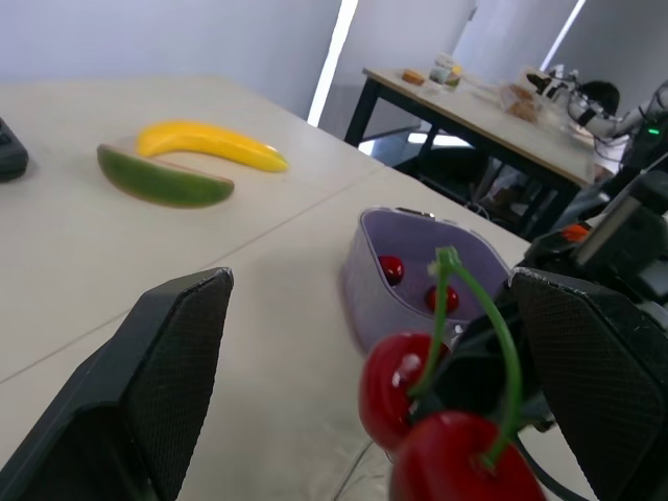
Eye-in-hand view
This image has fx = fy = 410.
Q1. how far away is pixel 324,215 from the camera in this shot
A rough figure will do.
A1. Looks like 50 cm.

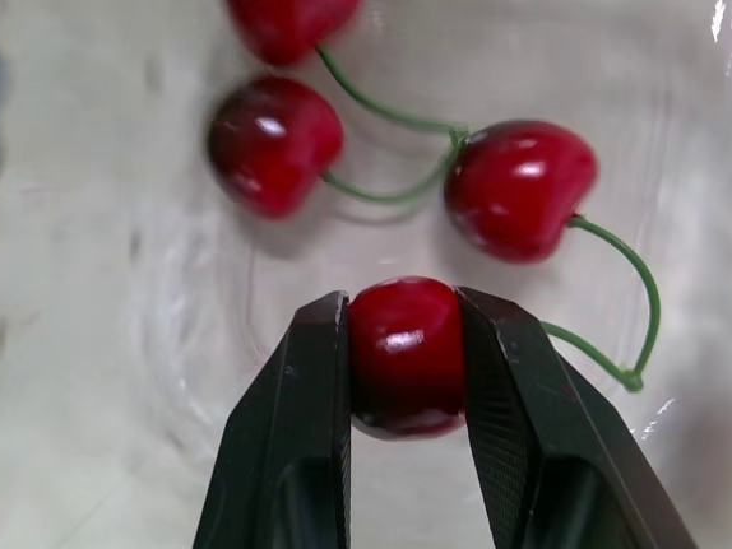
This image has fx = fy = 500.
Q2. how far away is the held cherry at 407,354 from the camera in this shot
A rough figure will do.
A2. Looks like 9 cm.

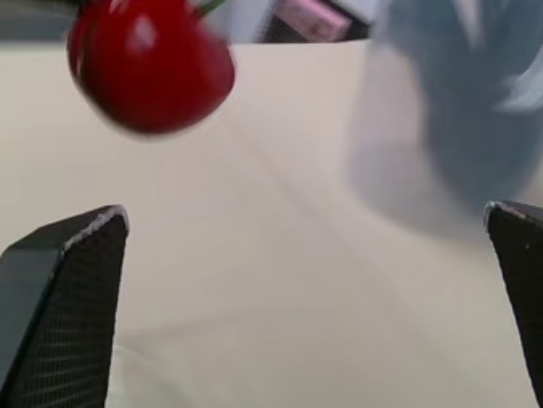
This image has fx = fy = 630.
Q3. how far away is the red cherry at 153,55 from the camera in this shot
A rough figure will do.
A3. Looks like 13 cm.

